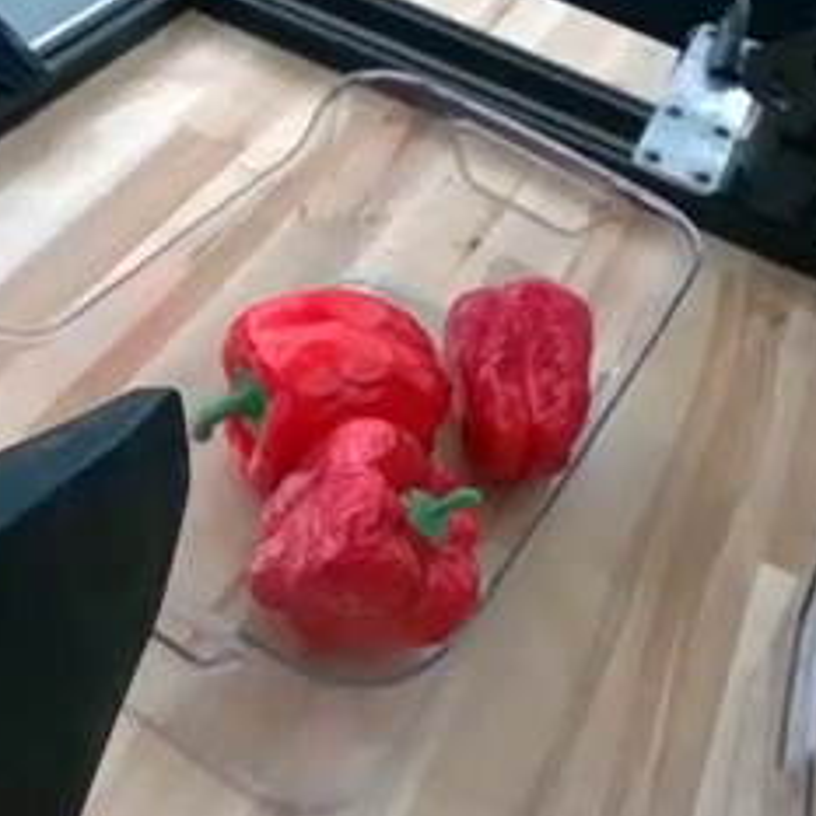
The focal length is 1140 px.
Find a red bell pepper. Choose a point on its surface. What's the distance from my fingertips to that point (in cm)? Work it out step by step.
Where the fingertips would meet: at (616, 450), depth ≈ 11.0 cm
Red bell pepper: at (516, 334), depth ≈ 45.4 cm
Ahead = object depth − fingertip depth = 45.4 − 11.0 = 34.4 cm
Right of the fingertips ≈ -0.8 cm
Down from the fingertips ≈ 1.4 cm
Straight-line distance = √(ahead² + right² + down²) = √(34.4² + (-0.8)² + 1.4²) = 34.4 cm
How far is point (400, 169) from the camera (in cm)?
60.8
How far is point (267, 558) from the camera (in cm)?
36.4
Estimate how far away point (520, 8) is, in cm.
76.2
